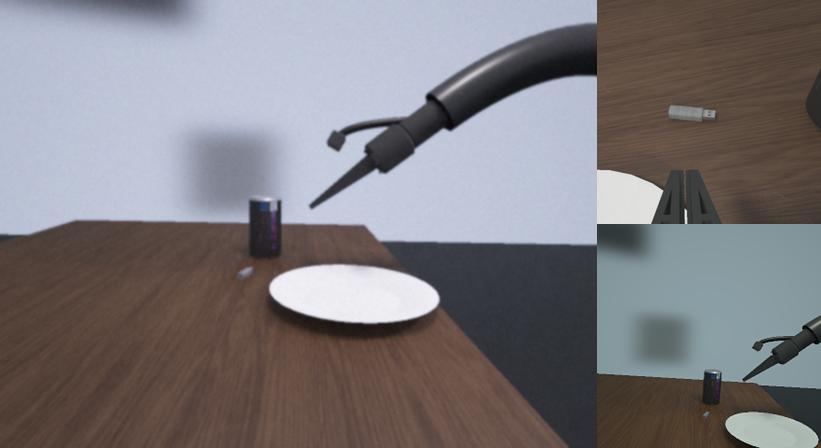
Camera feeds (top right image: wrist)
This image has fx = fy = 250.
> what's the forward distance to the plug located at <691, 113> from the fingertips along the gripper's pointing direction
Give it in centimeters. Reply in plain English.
The approach-axis offset between the TCP and the plug located at <691, 113> is 15 cm.
